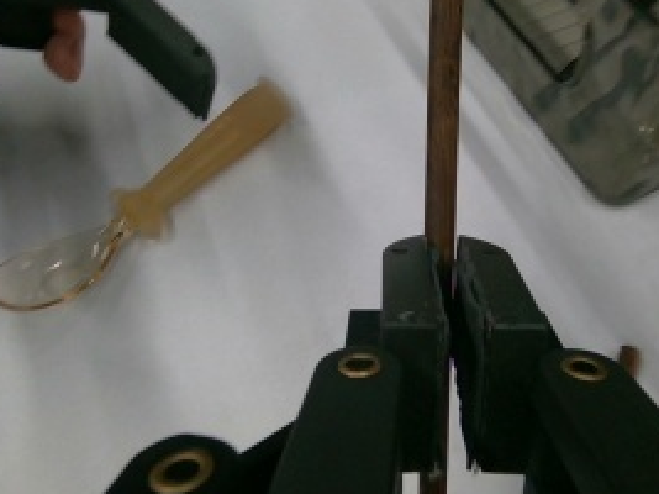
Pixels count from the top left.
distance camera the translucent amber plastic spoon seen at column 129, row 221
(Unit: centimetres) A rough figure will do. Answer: 21 cm
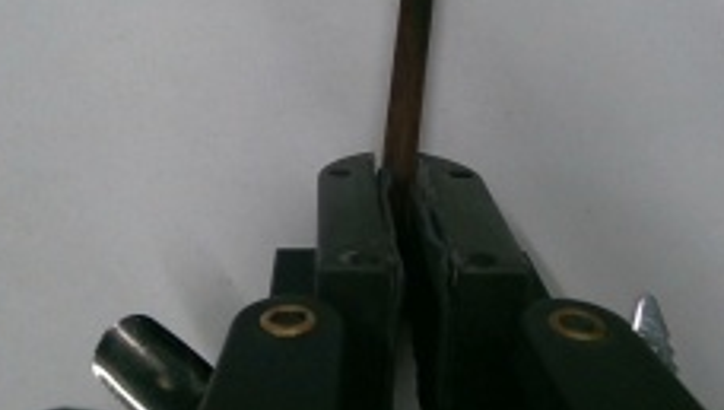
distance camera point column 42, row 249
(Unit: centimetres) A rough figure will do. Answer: 11 cm
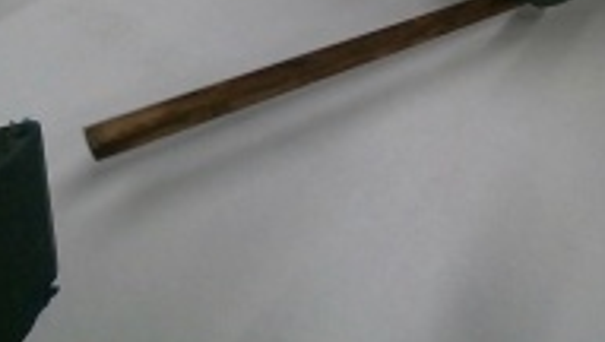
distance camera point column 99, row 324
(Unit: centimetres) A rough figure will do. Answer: 14 cm
